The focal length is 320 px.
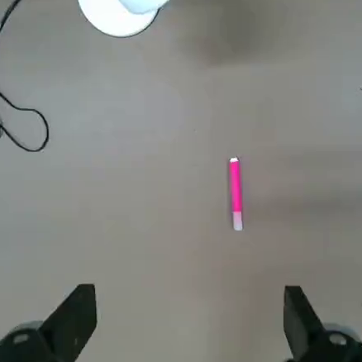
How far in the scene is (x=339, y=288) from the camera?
590 mm

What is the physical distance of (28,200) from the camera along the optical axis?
2.065 feet

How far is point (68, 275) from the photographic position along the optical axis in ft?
2.112

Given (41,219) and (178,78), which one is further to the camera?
(41,219)

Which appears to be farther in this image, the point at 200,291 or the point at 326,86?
the point at 200,291

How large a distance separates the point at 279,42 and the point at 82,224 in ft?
1.596

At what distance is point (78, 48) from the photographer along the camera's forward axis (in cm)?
57.8

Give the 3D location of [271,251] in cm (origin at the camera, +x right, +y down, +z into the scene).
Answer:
(17.2, 13.4, 59.4)

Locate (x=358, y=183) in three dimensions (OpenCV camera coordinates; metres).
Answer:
(0.324, 0.004, 0.558)

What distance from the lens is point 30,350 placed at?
9.4 cm

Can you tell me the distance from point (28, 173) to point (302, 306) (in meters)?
0.607

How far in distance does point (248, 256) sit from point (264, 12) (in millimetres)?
436

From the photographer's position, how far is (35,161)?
0.616 m

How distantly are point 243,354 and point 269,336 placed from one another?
0.065 m

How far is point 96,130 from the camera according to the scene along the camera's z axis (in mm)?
596

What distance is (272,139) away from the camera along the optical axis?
0.564 meters

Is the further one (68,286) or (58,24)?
(68,286)

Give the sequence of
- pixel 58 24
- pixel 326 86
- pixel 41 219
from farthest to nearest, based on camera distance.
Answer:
1. pixel 41 219
2. pixel 58 24
3. pixel 326 86

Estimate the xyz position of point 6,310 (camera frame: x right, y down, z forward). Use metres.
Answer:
(-0.350, 0.261, 0.669)

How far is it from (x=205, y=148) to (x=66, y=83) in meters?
0.272

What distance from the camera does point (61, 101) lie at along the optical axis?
1.952ft

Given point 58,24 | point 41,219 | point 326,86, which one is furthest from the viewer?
point 41,219

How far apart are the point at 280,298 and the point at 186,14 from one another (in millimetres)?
549
